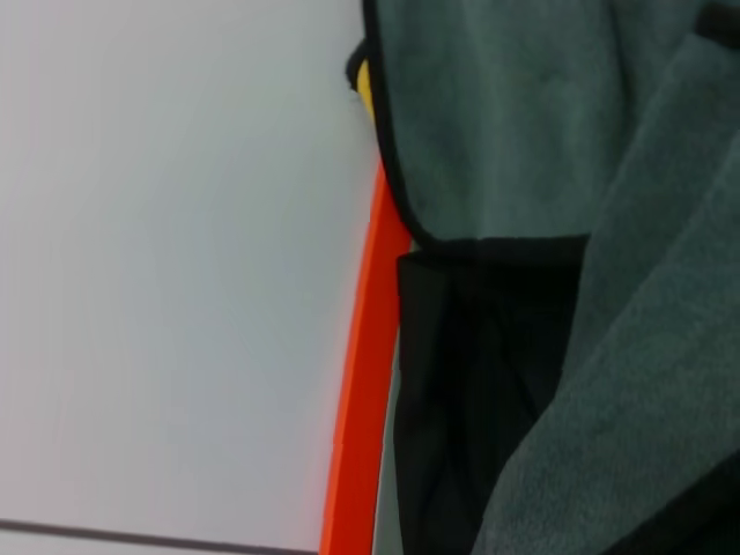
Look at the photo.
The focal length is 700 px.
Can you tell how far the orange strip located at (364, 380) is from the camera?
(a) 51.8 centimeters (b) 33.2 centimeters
(b)
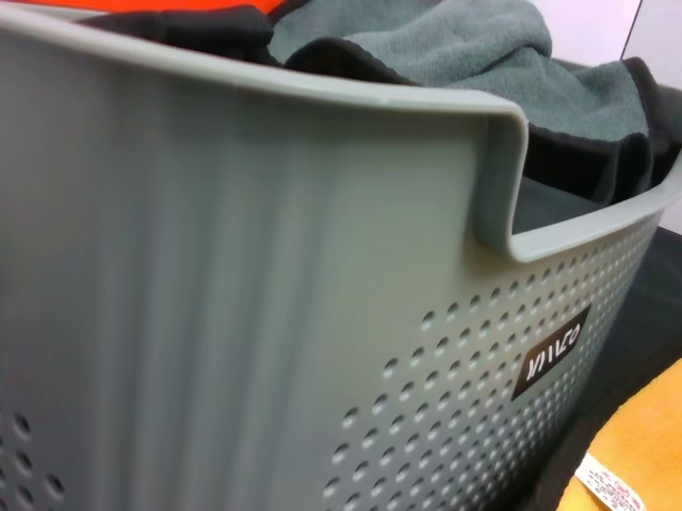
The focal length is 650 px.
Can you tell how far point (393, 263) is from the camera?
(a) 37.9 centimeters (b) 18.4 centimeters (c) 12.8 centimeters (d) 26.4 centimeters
(c)
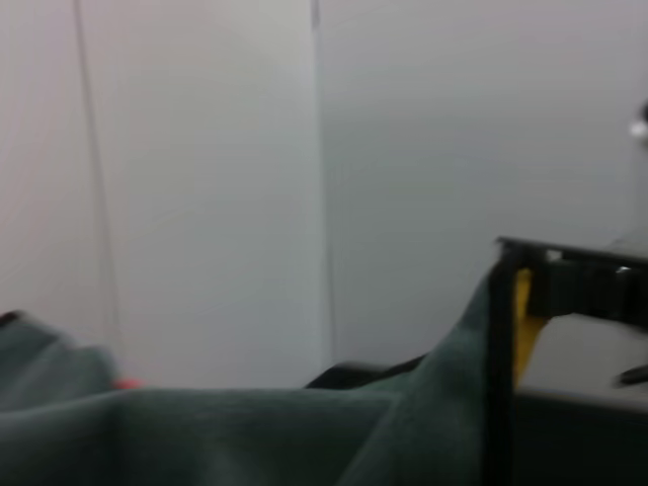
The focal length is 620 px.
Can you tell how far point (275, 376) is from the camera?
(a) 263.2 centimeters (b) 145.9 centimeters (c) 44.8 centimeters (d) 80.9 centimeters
(d)
